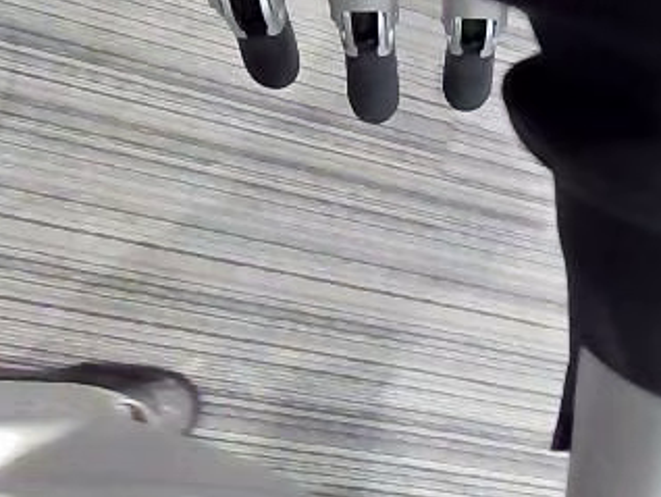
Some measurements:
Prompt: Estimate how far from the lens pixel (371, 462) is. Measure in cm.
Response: Approximately 52.6 centimetres.

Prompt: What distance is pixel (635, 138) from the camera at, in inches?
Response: Roughly 2.3 inches from the viewpoint.

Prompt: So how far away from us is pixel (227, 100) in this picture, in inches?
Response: The depth is 20.2 inches.

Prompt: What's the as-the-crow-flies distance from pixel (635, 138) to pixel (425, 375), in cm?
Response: The distance is about 48.6 centimetres.

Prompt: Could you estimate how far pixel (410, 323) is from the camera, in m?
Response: Estimated at 0.526 metres.

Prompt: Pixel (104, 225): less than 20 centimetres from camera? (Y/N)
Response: N

